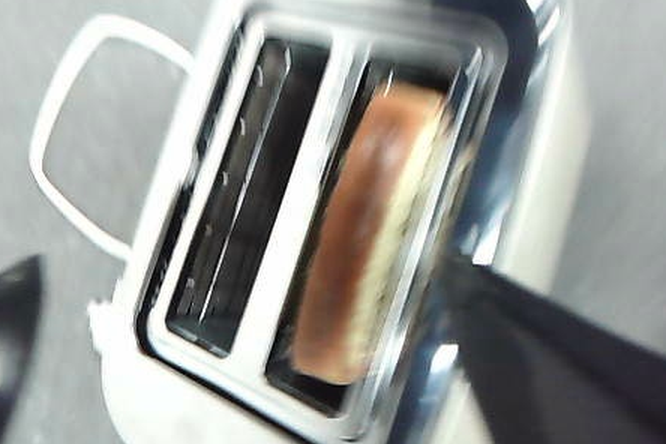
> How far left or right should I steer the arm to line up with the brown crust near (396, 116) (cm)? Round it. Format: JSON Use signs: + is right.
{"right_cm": 5}
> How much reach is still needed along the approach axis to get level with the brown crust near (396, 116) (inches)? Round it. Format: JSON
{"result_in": 5}
